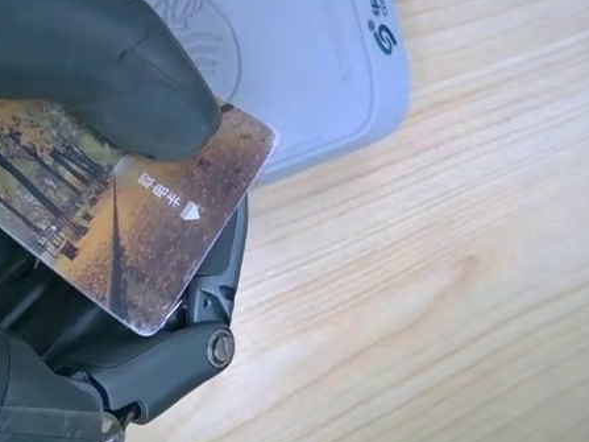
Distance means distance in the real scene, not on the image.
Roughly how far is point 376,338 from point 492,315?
0.06 meters

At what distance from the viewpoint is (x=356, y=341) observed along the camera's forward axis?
0.24 meters

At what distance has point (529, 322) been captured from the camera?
284mm

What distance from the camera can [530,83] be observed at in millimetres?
269

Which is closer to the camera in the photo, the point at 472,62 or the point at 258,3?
the point at 258,3

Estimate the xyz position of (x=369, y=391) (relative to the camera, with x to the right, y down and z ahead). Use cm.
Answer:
(3.0, 7.0, 24.2)

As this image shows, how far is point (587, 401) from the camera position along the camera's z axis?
30.9 cm

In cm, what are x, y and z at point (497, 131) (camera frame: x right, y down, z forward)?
(8.5, -3.9, 26.3)

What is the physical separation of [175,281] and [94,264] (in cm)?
1.8

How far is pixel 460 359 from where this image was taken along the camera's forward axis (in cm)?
26.5

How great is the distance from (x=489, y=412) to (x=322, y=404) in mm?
90

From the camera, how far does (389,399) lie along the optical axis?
24.8 cm

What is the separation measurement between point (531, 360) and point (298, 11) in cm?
20.1

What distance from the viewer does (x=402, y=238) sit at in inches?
9.58

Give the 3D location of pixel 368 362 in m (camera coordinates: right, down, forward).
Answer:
(0.029, 0.058, 0.240)

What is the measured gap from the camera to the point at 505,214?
27.0 centimetres

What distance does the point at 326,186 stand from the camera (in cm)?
22.3

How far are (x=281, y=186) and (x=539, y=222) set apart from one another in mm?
134

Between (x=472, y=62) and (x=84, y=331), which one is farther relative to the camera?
(x=472, y=62)

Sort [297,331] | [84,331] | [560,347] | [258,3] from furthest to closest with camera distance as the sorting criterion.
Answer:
[560,347], [297,331], [258,3], [84,331]

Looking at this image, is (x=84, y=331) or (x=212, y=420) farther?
(x=212, y=420)

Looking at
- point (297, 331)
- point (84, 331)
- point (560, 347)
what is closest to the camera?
point (84, 331)

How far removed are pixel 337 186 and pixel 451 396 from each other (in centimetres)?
11.1
